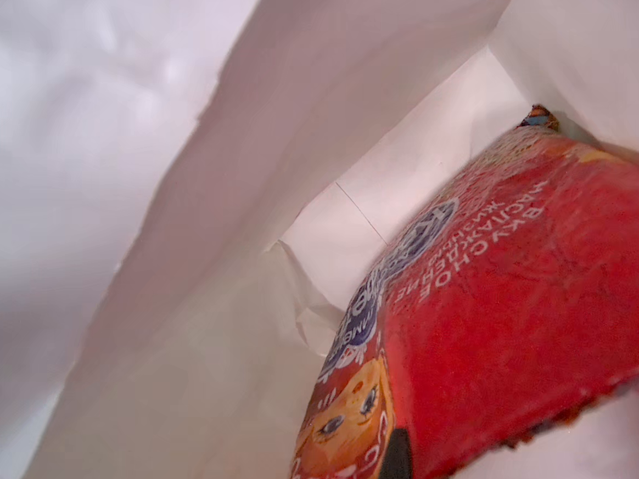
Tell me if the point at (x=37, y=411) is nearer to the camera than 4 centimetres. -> nope
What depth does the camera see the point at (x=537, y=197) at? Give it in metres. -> About 0.110 metres.
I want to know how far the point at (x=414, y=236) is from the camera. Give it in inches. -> Depth: 6.6 inches.
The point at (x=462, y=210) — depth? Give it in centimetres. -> Around 13.2 centimetres.
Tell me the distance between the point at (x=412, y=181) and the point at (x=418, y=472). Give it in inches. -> Straight line: 7.5 inches.
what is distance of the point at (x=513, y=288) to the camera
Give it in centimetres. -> Depth: 9.1 centimetres.
